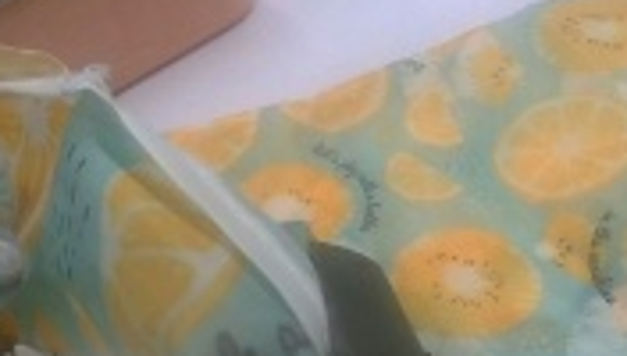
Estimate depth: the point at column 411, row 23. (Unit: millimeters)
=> 381mm
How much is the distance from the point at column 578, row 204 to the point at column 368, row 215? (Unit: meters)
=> 0.070m
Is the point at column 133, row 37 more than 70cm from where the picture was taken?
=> no
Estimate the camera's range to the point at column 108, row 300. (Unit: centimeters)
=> 9.1cm
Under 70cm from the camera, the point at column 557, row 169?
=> yes
